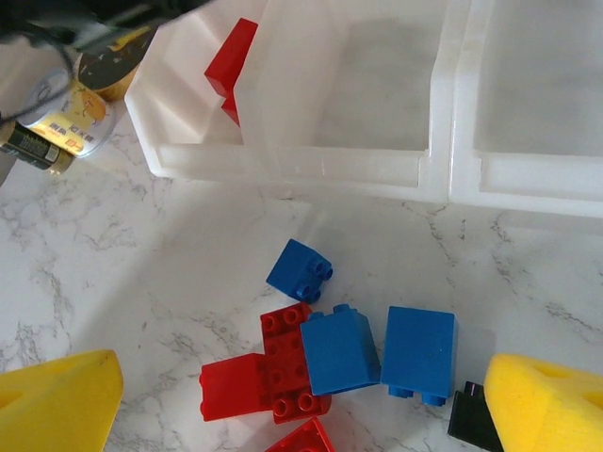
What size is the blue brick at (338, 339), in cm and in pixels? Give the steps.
True size ≈ 3.9 cm
Endpoints: (333, 313), (348, 390)
Size in pixels = √((348 − 333)² + (390 − 313)²) = 78 px
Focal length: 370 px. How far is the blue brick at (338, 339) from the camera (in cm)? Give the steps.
Depth = focal length × true size ÷ size in pixels = 370 × 3.9 ÷ 78 = 18.5 cm
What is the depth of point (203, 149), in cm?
27.7
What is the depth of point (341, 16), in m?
0.303
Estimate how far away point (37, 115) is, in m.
0.383
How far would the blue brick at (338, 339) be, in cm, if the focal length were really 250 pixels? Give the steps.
Depth = focal length × true size ÷ size in pixels = 250 × 3.9 ÷ 78 = 12.5 cm
